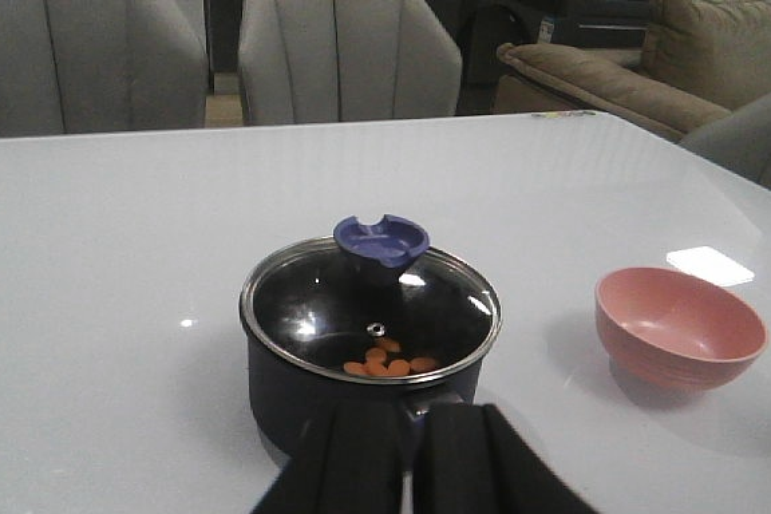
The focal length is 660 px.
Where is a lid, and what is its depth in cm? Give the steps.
Pixel: (350, 320)
Edge pixels: (240, 306), (495, 296)
Apparent size = √((495 - 240)² + (306 - 296)²) = 255 px
Real size ≈ 17.0 cm
Distance = focal length × real size / apparent size = 660 × 17.0 / 255 = 44.0 cm
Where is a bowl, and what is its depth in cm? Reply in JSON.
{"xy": [671, 327], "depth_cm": 57.9}
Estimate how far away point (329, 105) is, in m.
1.288
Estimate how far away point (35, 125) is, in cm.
106.2
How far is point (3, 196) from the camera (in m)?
0.684
